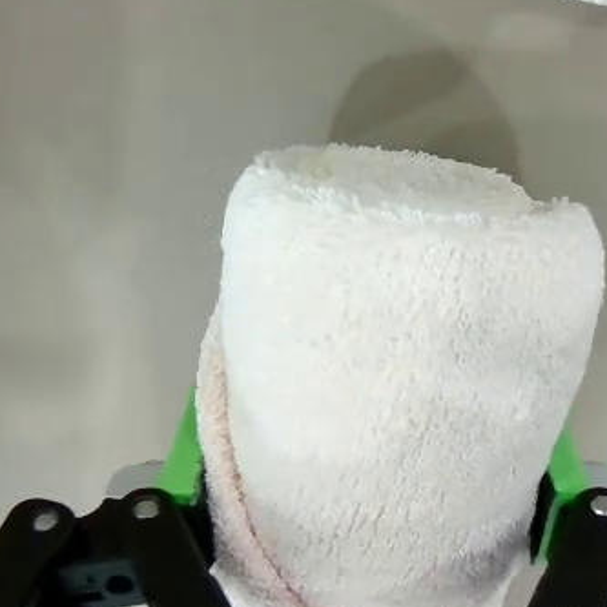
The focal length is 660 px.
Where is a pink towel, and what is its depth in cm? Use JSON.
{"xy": [394, 378], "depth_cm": 9.0}
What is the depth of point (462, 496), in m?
0.098
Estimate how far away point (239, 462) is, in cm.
10.3
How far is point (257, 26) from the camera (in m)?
0.152
